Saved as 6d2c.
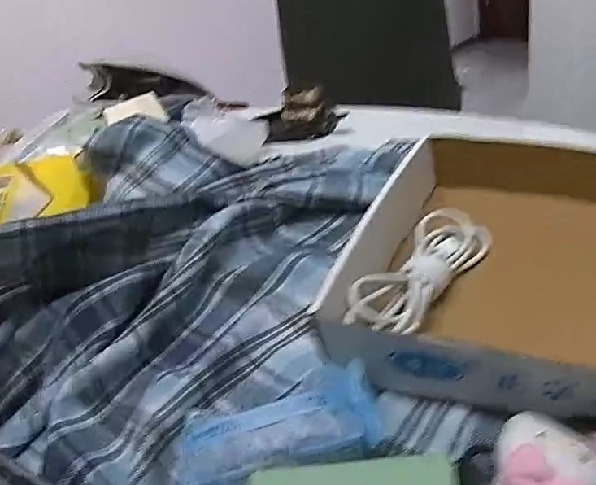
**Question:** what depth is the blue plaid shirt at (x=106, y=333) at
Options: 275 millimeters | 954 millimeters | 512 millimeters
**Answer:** 275 millimeters

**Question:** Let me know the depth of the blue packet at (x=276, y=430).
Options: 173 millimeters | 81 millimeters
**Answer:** 173 millimeters

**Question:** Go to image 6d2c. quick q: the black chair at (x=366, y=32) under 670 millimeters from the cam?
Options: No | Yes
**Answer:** No

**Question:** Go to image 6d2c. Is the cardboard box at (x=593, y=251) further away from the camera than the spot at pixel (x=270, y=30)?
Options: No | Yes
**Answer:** No

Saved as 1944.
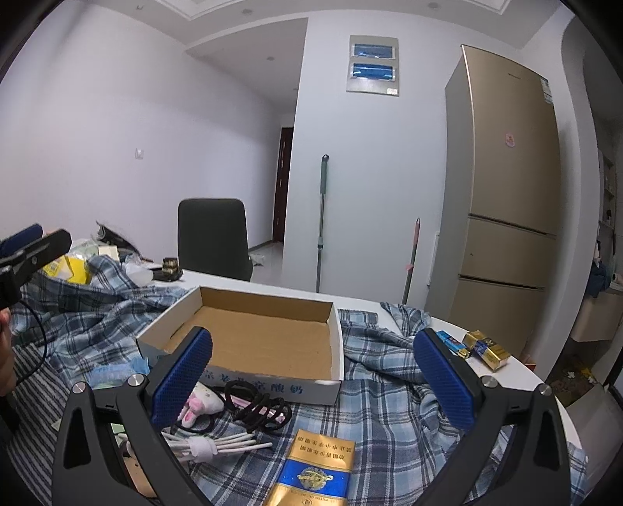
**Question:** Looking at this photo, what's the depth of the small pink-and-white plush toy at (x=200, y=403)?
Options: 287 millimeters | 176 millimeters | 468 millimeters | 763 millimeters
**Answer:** 176 millimeters

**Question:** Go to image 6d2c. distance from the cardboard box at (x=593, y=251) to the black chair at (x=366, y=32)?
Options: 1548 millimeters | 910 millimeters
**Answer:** 910 millimeters

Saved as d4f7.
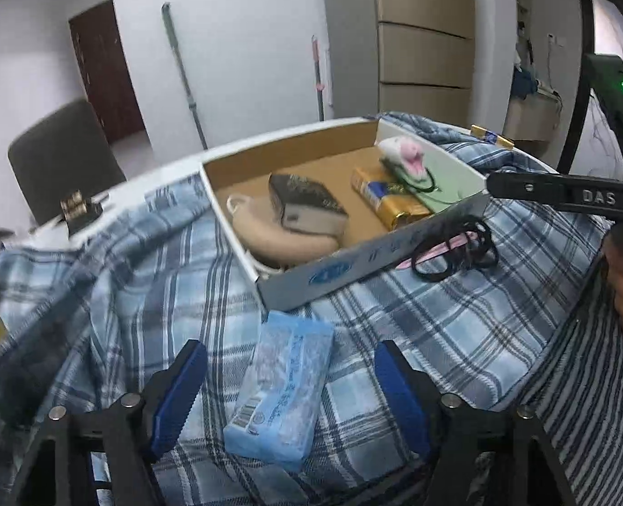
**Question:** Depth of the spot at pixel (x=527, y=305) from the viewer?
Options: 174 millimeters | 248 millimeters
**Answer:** 174 millimeters

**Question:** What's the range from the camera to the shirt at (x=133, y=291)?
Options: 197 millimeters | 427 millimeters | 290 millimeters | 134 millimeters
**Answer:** 197 millimeters

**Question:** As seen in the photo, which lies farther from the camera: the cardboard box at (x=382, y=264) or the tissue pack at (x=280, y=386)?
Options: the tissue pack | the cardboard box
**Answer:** the cardboard box

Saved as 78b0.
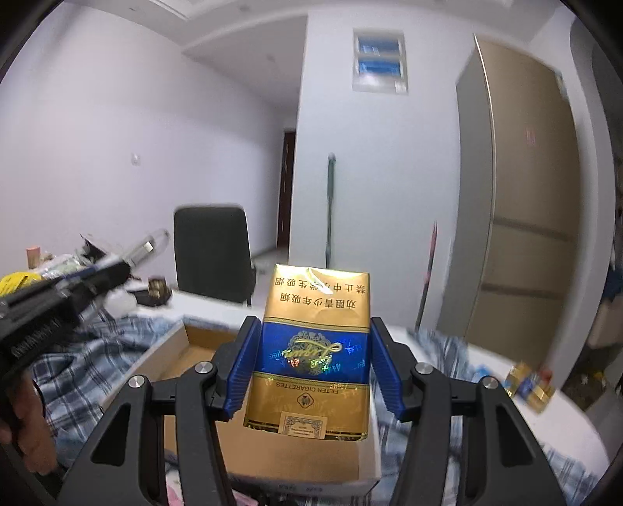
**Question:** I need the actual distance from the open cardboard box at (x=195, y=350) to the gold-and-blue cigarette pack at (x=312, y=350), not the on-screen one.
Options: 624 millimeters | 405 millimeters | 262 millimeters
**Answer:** 262 millimeters

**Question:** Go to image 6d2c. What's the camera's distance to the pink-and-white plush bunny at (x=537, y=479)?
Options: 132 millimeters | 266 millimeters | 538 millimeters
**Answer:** 132 millimeters

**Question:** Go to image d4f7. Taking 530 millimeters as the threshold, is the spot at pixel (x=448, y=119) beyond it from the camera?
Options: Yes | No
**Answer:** Yes

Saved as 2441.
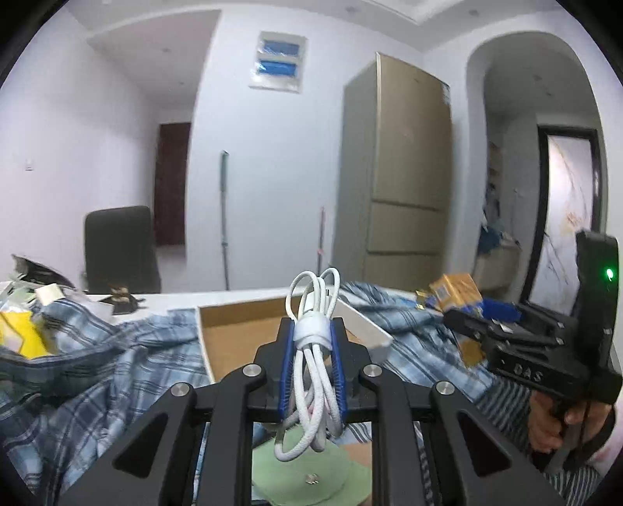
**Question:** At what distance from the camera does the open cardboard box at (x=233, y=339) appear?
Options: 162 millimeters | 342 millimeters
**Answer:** 342 millimeters

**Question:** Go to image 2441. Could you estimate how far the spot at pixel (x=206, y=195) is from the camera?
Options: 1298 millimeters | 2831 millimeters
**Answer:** 1298 millimeters

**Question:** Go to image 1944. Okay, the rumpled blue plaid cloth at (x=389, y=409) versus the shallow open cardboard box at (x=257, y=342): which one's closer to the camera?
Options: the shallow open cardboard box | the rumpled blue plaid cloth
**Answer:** the rumpled blue plaid cloth

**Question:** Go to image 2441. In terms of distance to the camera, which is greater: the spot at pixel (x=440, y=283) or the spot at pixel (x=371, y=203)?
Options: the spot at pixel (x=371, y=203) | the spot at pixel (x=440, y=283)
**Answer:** the spot at pixel (x=371, y=203)

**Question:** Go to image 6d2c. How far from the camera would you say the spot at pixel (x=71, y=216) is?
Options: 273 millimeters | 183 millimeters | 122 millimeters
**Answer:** 273 millimeters

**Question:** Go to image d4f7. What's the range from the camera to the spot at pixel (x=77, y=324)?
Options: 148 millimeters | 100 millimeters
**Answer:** 148 millimeters

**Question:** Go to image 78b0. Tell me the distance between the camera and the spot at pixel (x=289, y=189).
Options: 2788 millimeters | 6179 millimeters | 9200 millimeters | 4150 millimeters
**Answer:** 4150 millimeters

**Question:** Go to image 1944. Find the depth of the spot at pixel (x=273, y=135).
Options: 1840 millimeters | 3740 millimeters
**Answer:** 3740 millimeters

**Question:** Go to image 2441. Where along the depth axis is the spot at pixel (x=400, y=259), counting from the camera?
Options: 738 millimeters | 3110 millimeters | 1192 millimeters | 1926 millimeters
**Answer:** 1192 millimeters

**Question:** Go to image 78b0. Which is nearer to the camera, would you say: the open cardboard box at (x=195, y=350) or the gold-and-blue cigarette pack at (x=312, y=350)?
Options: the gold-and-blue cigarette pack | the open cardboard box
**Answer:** the gold-and-blue cigarette pack

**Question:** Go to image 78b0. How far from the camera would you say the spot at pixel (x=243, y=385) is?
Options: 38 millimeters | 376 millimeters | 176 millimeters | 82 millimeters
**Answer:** 82 millimeters

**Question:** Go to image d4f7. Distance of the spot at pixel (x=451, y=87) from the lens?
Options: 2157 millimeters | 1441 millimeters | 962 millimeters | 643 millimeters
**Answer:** 962 millimeters

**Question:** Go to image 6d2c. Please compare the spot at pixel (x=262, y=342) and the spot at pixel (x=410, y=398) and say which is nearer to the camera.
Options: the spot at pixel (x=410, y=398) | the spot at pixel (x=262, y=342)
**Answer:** the spot at pixel (x=410, y=398)

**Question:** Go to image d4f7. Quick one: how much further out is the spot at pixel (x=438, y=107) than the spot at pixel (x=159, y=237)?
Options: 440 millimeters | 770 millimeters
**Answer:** 770 millimeters

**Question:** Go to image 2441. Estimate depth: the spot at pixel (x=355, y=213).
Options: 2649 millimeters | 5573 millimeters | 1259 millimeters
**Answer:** 1259 millimeters

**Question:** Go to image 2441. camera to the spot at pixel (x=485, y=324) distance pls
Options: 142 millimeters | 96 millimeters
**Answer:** 142 millimeters

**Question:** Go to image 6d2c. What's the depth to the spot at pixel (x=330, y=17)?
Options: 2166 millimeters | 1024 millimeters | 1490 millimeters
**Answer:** 1024 millimeters

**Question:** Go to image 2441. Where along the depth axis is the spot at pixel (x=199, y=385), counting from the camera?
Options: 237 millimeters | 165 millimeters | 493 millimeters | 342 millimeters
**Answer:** 237 millimeters

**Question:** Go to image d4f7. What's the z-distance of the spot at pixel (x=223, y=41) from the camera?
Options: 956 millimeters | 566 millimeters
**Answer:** 956 millimeters

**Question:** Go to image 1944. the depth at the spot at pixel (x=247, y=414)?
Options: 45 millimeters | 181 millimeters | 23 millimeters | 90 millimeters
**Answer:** 181 millimeters

